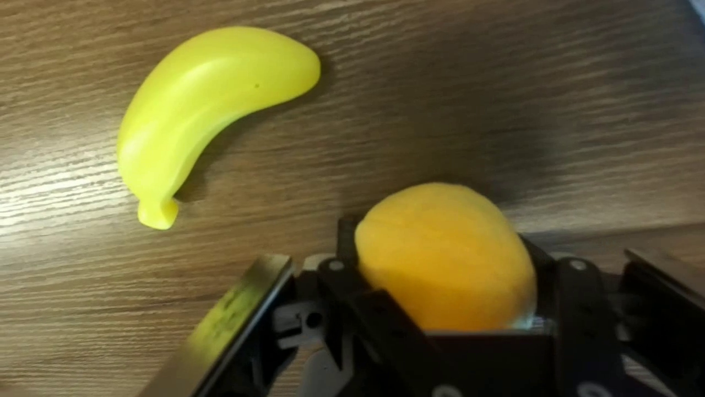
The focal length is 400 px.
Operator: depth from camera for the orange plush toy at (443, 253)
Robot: About 12.7 cm
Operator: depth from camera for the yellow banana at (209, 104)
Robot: About 13.7 cm
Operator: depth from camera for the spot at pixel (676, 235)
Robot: About 16.5 cm
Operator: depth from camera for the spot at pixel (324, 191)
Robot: About 17.7 cm
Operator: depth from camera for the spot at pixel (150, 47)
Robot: About 15.9 cm
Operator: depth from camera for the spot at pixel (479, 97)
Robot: About 15.0 cm
